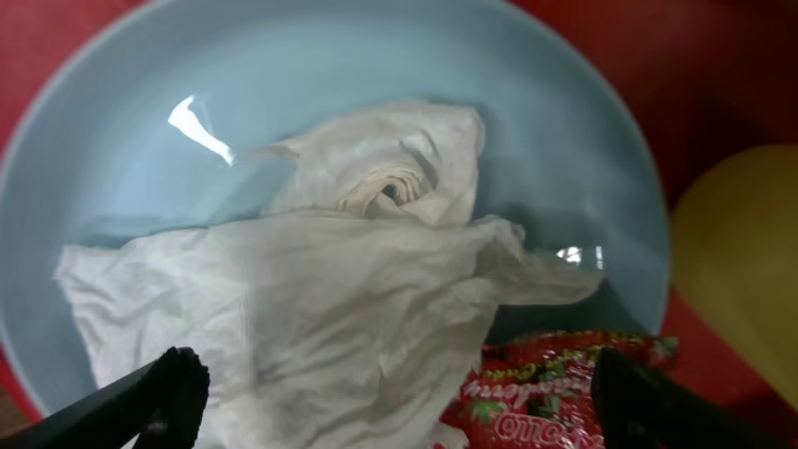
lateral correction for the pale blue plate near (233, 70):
left
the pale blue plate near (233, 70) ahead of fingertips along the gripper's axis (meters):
0.037
